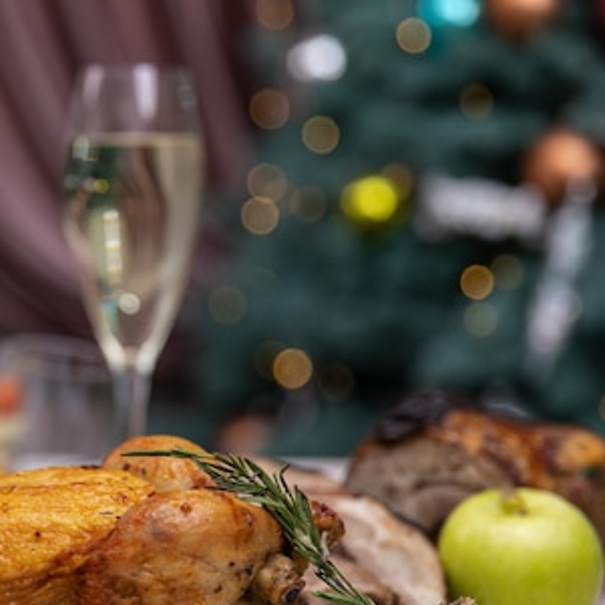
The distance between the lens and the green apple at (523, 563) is 1.33 m.
